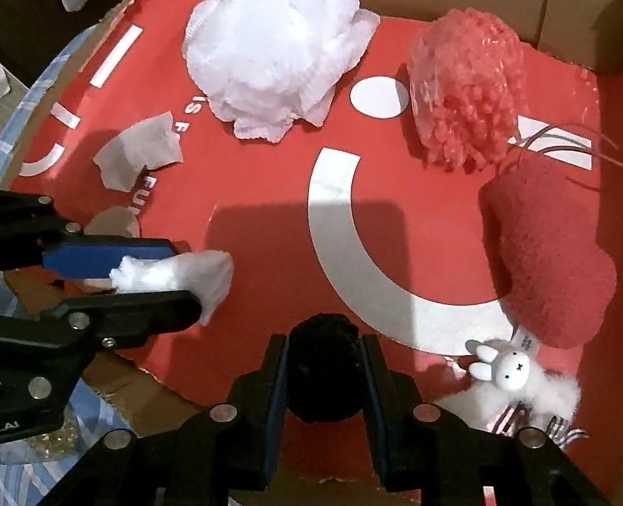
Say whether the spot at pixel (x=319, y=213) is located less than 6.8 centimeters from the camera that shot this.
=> no
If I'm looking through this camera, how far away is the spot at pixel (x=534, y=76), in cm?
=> 15.6 centimeters
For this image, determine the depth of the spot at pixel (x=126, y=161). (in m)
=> 0.187 meters
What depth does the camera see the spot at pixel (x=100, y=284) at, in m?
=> 0.162 meters
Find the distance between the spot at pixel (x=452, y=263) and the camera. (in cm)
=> 13.9 centimeters
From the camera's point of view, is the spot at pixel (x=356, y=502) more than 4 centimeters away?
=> yes
